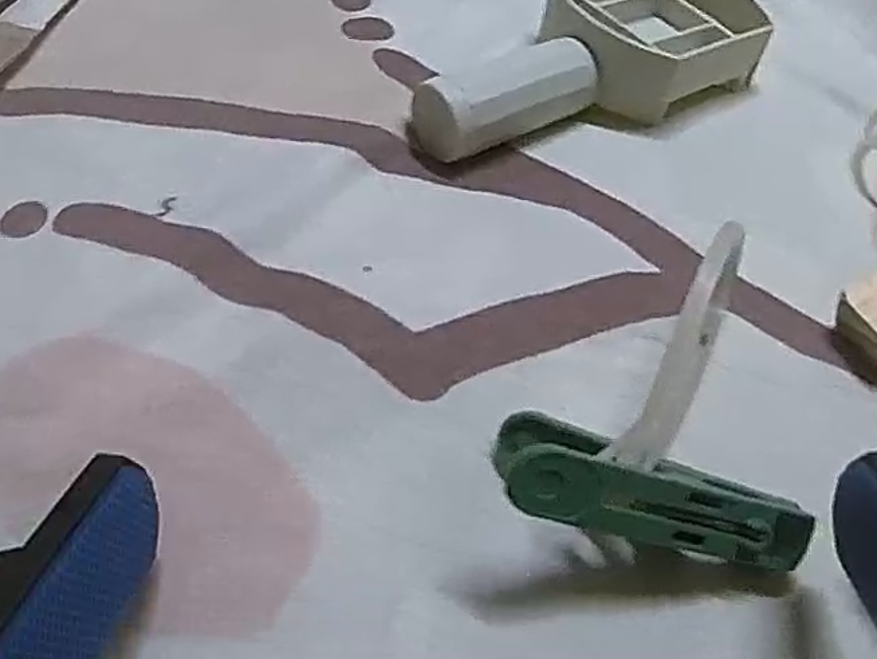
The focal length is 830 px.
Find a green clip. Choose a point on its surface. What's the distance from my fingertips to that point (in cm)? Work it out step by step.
Where the fingertips would meet: at (490, 444), depth ~ 13.1 cm
Green clip: at (554, 469), depth ~ 10.7 cm
Ahead = object depth - fingertip depth = 10.7 - 13.1 = -2.4 cm
Right of the fingertips ~ 0.9 cm
Down from the fingertips ~ -0.3 cm
Distance = sqrt(ahead**2 + right**2 + down**2) = sqrt((-2.4)**2 + 0.9**2 + (-0.3)**2) = 2.6 cm
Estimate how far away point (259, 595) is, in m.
0.109
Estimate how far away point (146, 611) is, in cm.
10.4
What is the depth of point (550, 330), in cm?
15.3
